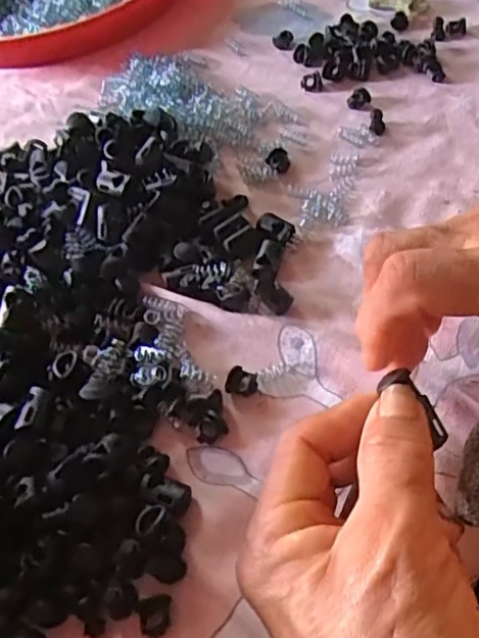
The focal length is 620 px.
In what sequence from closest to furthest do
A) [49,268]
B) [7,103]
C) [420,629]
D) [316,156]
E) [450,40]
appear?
[420,629] → [49,268] → [316,156] → [450,40] → [7,103]

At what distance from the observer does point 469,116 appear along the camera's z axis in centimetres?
36.7

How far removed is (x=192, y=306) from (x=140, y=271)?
0.142 ft

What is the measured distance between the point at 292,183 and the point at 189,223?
0.068 meters

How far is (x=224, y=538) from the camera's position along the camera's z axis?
0.250 metres

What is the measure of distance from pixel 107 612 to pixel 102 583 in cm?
1.1

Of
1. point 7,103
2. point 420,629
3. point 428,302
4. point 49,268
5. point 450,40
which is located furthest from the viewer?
point 7,103

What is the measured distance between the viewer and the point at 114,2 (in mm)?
472

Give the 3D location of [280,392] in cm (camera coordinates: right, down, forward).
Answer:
(2.0, 3.4, 28.5)

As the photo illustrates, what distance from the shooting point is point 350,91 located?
396mm

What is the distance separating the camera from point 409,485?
6.69 inches

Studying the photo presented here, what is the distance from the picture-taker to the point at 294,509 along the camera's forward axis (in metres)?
0.189

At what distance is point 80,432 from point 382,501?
15.7 cm

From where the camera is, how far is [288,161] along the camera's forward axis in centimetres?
36.6

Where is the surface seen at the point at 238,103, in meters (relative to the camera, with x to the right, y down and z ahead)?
(0.002, -0.139, 0.405)

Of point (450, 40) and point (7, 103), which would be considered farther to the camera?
point (7, 103)

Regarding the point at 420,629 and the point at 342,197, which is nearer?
the point at 420,629

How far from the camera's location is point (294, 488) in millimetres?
195

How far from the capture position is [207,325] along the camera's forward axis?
1.026 feet

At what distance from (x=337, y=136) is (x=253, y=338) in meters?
0.153

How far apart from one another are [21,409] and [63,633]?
3.56 inches

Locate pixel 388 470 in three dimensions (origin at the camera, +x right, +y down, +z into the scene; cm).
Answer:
(4.4, 4.4, 17.5)

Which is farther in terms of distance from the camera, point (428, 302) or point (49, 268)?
point (49, 268)
